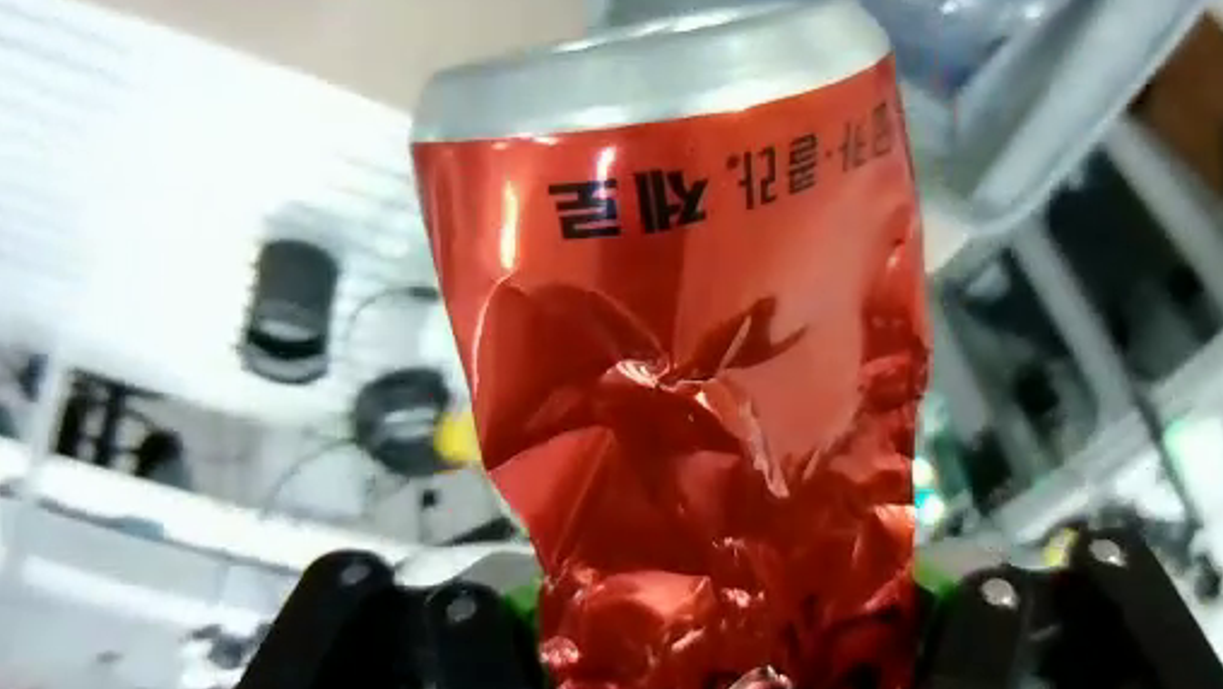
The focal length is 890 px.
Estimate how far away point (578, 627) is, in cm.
9.5
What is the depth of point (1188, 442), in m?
1.273
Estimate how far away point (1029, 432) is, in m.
1.538
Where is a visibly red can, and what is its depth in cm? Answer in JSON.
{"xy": [672, 213], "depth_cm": 8.4}
